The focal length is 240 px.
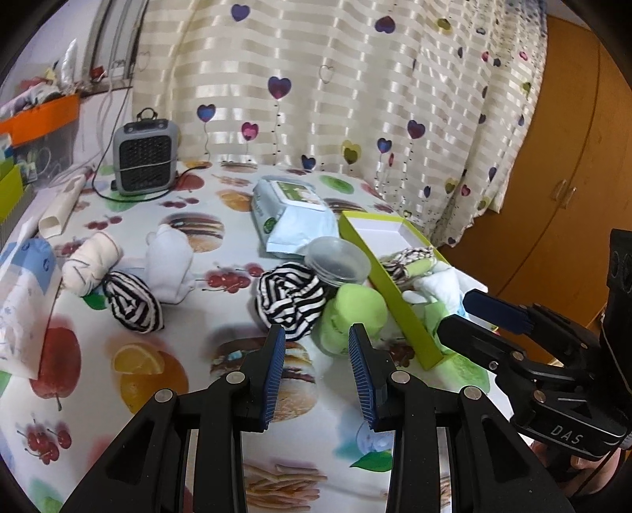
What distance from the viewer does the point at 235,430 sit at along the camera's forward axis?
5.7 centimetres

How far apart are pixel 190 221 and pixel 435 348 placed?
0.359 metres

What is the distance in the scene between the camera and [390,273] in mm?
317

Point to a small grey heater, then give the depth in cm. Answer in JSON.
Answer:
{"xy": [145, 160], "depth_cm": 29.8}

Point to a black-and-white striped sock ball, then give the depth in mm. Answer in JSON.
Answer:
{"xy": [290, 298], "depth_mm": 229}

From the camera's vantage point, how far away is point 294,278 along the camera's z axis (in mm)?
245

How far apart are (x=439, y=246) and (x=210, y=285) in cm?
114.1

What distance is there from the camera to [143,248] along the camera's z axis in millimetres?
255

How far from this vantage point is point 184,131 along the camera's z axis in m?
0.461

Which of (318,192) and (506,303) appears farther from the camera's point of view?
(318,192)

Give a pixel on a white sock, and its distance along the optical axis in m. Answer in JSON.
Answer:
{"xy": [168, 261], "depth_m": 0.205}

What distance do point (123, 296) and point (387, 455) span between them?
0.274 metres

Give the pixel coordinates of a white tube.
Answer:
(59,211)

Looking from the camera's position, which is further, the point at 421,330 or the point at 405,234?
the point at 405,234

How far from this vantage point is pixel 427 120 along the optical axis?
63.4 centimetres

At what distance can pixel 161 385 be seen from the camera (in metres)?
0.154

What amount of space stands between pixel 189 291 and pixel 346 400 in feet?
0.613

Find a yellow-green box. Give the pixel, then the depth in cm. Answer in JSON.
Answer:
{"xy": [389, 292], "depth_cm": 29.3}

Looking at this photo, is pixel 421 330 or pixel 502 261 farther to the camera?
pixel 502 261

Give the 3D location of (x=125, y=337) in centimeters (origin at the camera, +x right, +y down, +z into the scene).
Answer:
(-17.8, 6.5, 16.9)

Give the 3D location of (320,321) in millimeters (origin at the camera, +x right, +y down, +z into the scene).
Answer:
(5, 51, 229)

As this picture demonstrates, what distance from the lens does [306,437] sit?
6.32 inches

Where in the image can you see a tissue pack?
[22,300]
